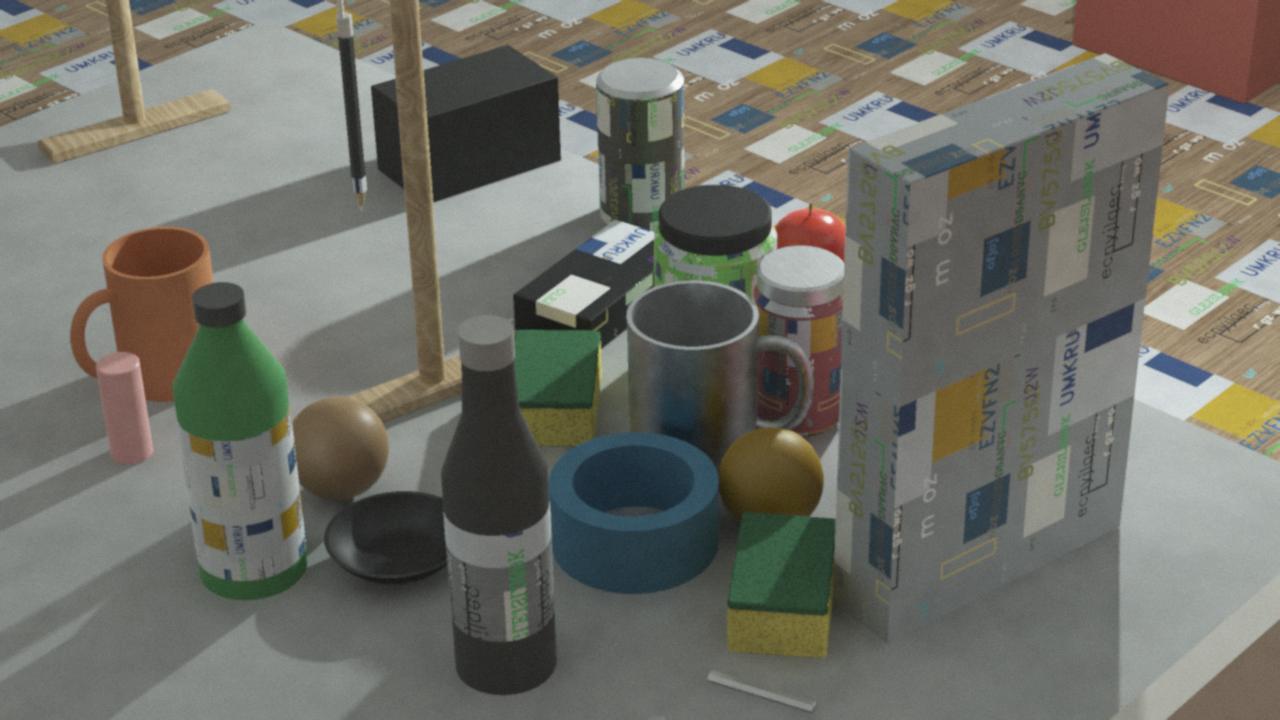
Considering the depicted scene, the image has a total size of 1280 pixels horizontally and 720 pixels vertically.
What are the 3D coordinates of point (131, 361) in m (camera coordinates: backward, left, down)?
(-1.562, 0.332, 0.001)

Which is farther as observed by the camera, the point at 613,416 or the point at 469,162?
the point at 469,162

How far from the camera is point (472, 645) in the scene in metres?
1.371

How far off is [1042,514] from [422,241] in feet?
1.458

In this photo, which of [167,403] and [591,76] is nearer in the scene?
[167,403]

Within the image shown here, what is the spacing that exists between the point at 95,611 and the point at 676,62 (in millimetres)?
2301

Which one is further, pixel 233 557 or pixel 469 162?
pixel 469 162

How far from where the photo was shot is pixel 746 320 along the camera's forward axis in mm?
1549

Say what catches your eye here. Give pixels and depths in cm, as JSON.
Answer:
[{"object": "mug", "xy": [703, 378], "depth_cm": 150.3}, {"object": "sponge", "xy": [782, 585], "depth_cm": 140.5}]

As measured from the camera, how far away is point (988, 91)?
3.540 meters

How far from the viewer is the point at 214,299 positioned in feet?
4.533

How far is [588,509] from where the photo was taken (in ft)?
4.776

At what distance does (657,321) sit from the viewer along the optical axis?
1.567 m

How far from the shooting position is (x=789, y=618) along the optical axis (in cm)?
139.3

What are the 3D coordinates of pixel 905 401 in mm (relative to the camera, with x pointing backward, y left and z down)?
(-1327, -147, 23)

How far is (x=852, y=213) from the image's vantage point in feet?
4.270

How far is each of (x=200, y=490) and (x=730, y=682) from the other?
1.103ft

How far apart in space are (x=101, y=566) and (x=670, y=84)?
568 millimetres
